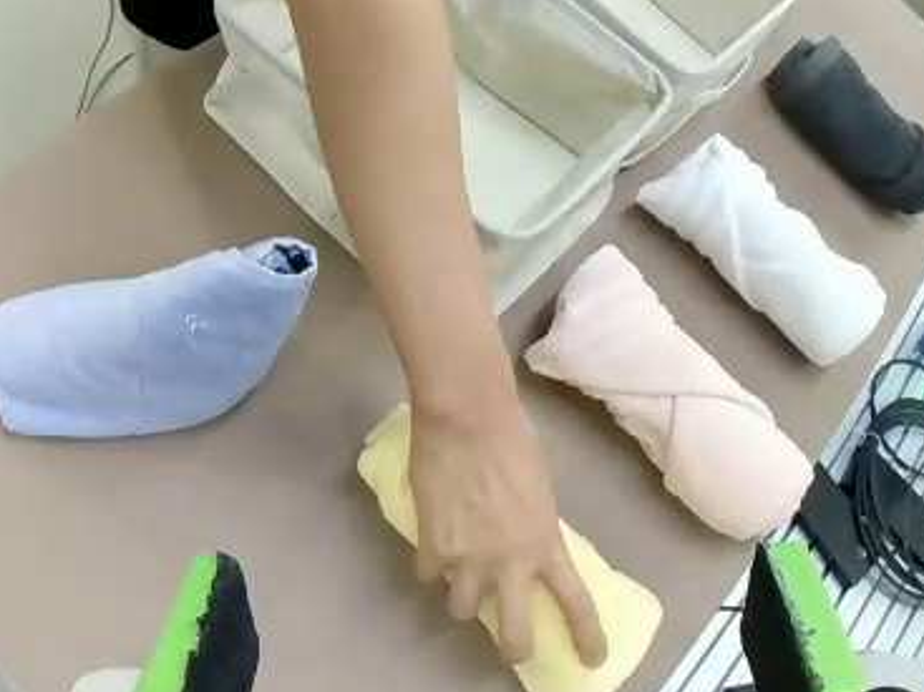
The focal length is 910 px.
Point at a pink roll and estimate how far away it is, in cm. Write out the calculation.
Location: (615, 340)
Edges: (560, 294), (786, 520)
Apparent span = √((786 − 560)² + (520 − 294)²) = 320 px
Physical span ≈ 22.6 cm
Depth = focal length × physical span ÷ apparent span = 910 × 22.6 ÷ 320 = 64.3 cm
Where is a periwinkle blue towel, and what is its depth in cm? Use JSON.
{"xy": [162, 351], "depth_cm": 47.8}
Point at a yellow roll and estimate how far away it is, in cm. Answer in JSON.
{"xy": [560, 680], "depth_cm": 54.9}
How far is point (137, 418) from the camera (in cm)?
53.0
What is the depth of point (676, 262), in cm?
74.4
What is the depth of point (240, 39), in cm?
56.9
